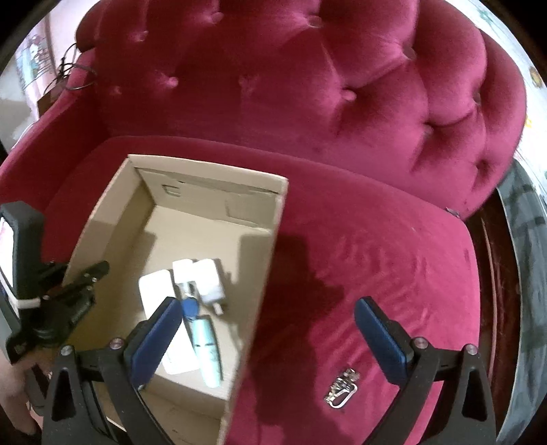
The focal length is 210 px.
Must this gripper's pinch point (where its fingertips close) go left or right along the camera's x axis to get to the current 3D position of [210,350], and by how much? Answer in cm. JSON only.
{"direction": "left", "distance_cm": 7.1}

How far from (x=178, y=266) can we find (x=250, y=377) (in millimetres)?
171

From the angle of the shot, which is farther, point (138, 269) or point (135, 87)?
point (135, 87)

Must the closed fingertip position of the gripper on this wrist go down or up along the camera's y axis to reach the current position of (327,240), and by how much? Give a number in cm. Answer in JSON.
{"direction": "up", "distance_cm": 3.0}

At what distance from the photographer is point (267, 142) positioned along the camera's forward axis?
1.320 feet

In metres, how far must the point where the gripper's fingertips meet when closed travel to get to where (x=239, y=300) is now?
0.151

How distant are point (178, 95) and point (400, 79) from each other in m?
0.433

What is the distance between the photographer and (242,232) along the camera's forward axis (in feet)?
1.022

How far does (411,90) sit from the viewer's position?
0.781 ft

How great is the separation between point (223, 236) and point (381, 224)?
268 millimetres

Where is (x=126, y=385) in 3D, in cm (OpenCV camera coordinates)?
(-4.6, 4.7, 4.2)

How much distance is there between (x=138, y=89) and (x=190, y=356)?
55.3 cm

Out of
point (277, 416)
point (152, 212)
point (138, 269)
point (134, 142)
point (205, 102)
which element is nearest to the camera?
point (277, 416)

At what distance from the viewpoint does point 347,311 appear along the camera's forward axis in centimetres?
27.0

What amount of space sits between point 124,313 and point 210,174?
232 mm

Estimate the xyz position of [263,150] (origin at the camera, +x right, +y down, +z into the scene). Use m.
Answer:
(-0.014, -0.182, 0.419)

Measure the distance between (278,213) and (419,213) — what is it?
13.55 inches

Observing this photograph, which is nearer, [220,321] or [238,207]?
[220,321]

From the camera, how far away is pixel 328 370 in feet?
0.773

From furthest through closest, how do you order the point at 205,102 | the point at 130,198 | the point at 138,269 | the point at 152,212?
the point at 205,102, the point at 152,212, the point at 138,269, the point at 130,198

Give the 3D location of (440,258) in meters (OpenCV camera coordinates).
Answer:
(0.331, 0.042, 0.311)

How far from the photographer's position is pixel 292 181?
1.211ft

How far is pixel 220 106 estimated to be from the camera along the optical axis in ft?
1.159

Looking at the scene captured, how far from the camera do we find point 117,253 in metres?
0.238

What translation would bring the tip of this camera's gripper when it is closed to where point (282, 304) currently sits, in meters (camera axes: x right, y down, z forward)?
(0.016, 0.054, 0.142)

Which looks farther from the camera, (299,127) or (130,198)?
(299,127)

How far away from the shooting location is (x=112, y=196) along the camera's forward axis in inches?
8.23
